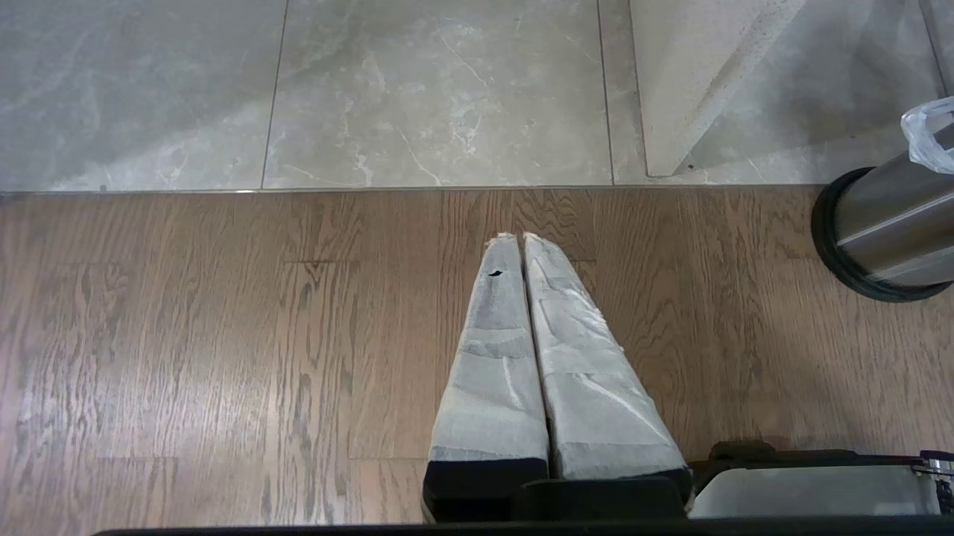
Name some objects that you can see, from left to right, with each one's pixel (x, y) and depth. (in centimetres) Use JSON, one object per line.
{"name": "stainless steel trash can", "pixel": [885, 231], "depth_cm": 69.3}
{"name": "clear plastic bag", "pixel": [917, 124], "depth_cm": 59.6}

